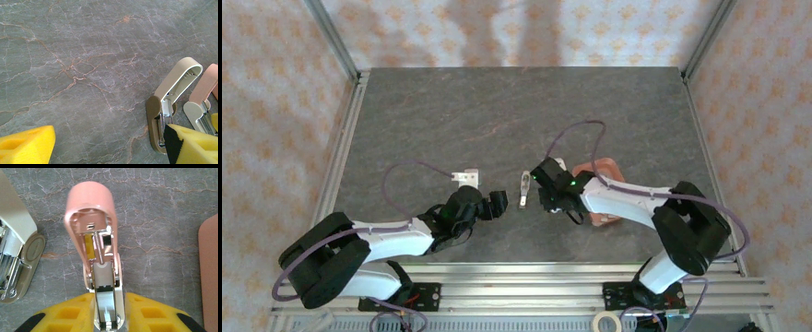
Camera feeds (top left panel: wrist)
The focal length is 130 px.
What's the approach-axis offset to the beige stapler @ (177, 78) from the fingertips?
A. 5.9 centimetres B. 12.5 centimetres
A. 5.9 centimetres
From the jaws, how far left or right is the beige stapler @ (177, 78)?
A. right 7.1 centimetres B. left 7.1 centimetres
A. right 7.1 centimetres
